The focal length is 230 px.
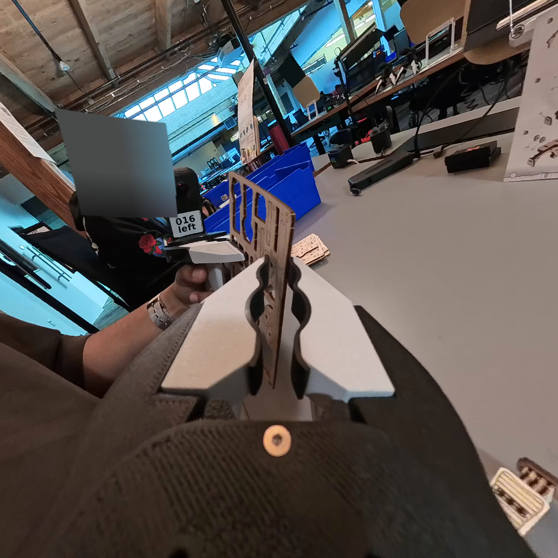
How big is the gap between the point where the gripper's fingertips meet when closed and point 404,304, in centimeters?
16.1

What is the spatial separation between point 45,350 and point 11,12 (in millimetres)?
4889

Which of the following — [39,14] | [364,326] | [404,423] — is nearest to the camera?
[404,423]

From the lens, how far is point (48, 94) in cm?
412.4

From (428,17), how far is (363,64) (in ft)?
4.605

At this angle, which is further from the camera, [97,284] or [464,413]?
[97,284]

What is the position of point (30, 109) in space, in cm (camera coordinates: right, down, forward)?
(-429.4, -292.6, 403.9)

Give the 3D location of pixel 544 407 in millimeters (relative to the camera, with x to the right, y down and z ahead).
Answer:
(155, 75, 137)

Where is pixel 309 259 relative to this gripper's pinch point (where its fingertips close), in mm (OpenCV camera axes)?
(51, -18, 236)

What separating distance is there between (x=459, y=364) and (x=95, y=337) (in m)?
0.457

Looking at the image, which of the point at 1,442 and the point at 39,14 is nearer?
the point at 1,442

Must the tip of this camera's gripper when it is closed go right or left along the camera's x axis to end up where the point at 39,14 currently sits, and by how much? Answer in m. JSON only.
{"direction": "left", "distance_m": 2.982}

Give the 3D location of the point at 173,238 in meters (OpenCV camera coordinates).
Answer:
(-0.137, -0.052, 0.304)

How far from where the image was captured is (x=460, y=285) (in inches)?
8.81

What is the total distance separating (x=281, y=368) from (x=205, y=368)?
205 mm

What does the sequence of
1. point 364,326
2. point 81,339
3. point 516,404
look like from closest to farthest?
point 364,326 → point 516,404 → point 81,339

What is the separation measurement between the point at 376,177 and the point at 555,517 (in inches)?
20.92

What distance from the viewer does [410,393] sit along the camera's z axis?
6.3 cm

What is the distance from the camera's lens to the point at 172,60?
4.907 metres

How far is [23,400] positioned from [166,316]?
0.150 metres

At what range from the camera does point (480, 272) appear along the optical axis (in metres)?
0.224

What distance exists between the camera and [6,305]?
297.5cm

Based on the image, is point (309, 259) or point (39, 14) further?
point (39, 14)

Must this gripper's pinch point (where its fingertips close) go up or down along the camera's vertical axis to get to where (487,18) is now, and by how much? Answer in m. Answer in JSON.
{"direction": "up", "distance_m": 0.311}

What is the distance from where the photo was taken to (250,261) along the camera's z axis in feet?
0.604

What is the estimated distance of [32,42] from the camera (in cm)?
317.7

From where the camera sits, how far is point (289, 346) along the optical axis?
0.278 meters
